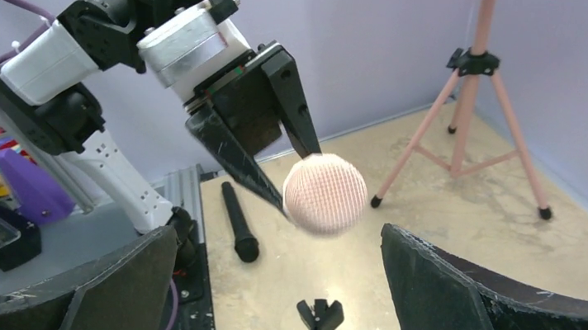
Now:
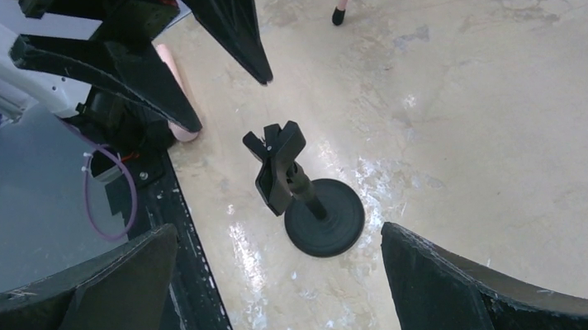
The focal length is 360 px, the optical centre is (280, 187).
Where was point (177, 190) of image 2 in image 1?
[211, 315]
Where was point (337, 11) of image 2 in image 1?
[375, 197]
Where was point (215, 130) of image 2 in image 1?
[256, 269]
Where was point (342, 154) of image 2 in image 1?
[362, 321]
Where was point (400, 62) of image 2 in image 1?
hidden
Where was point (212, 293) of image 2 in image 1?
out of view
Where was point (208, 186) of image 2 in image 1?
[238, 319]
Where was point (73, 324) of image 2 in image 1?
on the gripper
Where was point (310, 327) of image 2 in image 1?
out of view
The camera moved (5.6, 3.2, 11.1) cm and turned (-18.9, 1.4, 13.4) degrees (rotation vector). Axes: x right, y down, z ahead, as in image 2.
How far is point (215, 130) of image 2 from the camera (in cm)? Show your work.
Match in image 1: (256, 269)
Lens distortion: small
With the camera's turn undone = (256, 269) rotated by (18.9, -1.4, -13.4) degrees = (253, 154)
Shift in x = 253 − 215 = 38 px
Pixels from centre = 253 − 280 = -27 px
Depth = (focal length × move right − pixels from centre × move ahead) ÷ shift = (360 × 5.6 − (-27) × 11.1) ÷ 38 = (2016 − (-299.7)) ÷ 38 = 2315.7 ÷ 38 = 60.9 cm
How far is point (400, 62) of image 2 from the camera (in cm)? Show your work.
Match in image 1: hidden, so can't triangulate
Depth ≈ 54.6 cm
